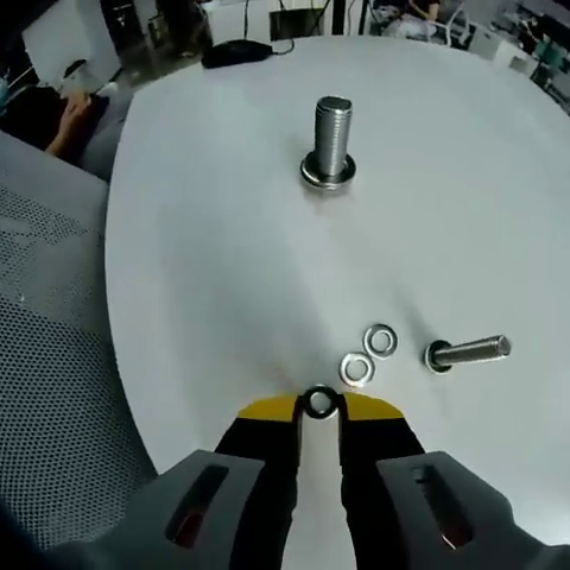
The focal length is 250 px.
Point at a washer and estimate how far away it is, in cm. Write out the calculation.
Pixel: (378, 329)
Opposite edges: (380, 324), (380, 359)
Apparent span = 359 - 324 = 35 px
True span: about 1.9 cm
Distance from the camera = focal length * true span / apparent span = 250 * 1.9 / 35 = 13.6 cm
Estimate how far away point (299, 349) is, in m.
0.131
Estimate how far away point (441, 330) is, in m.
0.134
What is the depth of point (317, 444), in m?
0.114
